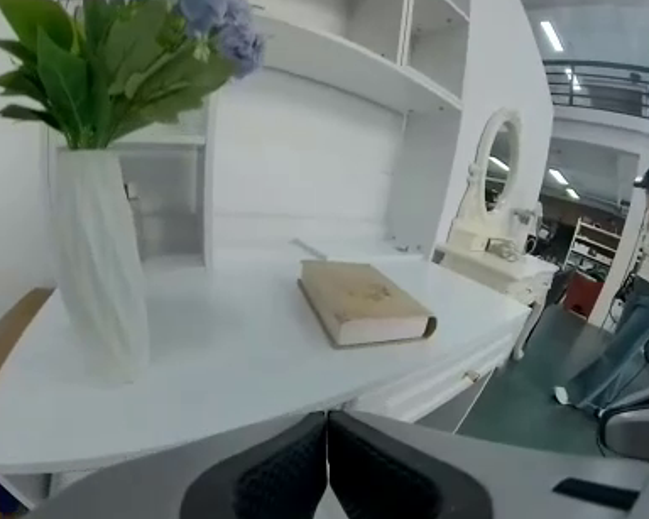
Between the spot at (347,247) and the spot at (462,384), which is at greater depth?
the spot at (347,247)
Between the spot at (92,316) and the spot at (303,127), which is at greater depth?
the spot at (303,127)
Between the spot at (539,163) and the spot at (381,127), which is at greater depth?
the spot at (539,163)
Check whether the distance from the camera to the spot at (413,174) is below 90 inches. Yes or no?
yes
